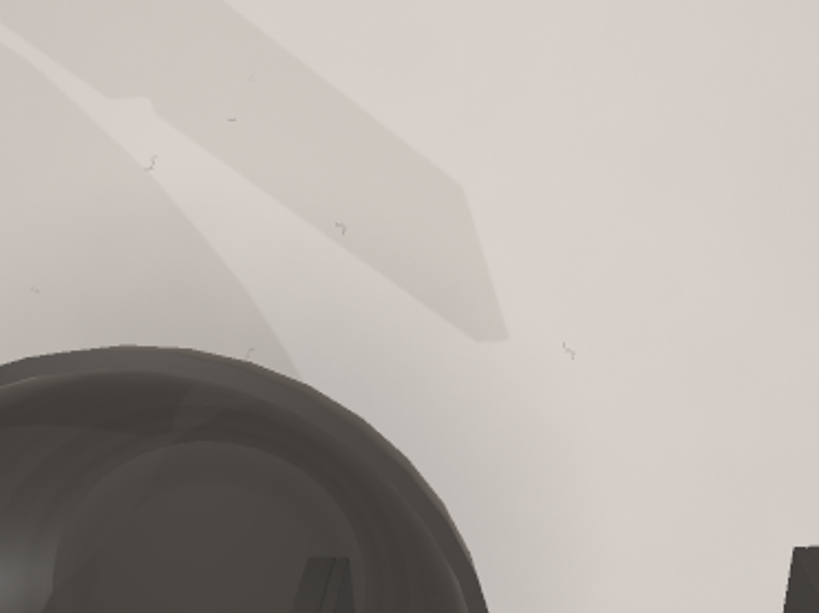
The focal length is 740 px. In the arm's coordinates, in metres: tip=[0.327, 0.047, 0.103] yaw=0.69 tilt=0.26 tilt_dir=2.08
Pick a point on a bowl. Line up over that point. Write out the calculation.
Bowl: pixel (188, 539)
Where the gripper would land: (548, 512)
Error right in the image ≈ -0.074 m
Error up in the image ≈ 0.000 m
Image right, in the arm's axes = (cos(yaw), sin(yaw)) = (cos(0.69), sin(0.69)) = (0.771, 0.637)
Image up, in the arm's axes = (-sin(yaw), cos(yaw)) = (-0.637, 0.771)
Move = error right * image right + error up * image up = -0.074 * (0.771, 0.637) + 0.000 * (-0.637, 0.771) = (-0.057, -0.047) m
New position = tip + move = (0.327, 0.047) + (-0.057, -0.047) = (0.270, 0.000) m
Distance to move = sqrt((-0.057)^2 + (-0.047)^2) = 0.074 m
Lined up to begin with (within 0.02 m)? 0.074 >= 0.02, so no
